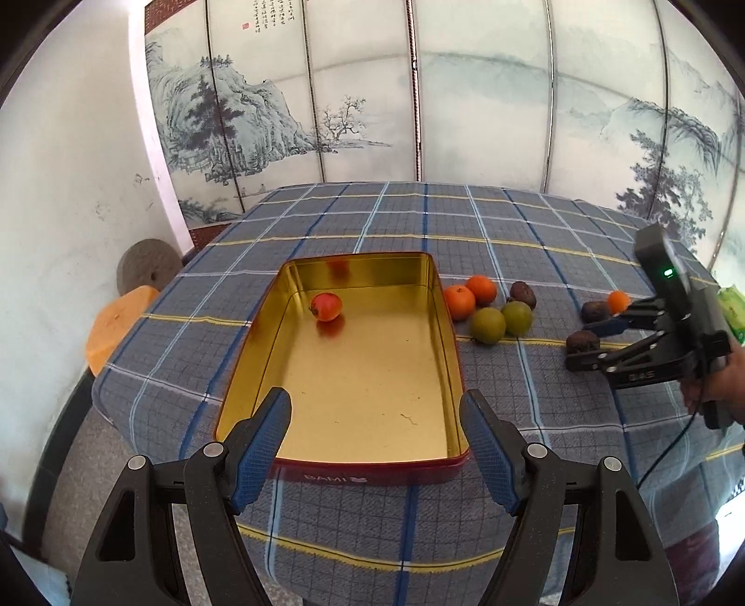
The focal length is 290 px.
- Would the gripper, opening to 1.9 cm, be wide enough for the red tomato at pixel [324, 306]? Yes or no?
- no
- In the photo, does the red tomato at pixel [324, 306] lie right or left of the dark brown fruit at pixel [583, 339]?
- left
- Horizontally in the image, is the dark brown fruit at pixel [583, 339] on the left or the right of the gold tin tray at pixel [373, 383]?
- right
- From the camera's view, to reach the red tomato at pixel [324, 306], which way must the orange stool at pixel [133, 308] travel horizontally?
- right
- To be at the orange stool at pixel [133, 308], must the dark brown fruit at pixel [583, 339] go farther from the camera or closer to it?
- farther
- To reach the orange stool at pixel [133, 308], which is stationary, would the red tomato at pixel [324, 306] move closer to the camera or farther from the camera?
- farther
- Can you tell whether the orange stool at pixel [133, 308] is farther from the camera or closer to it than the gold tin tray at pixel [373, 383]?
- farther
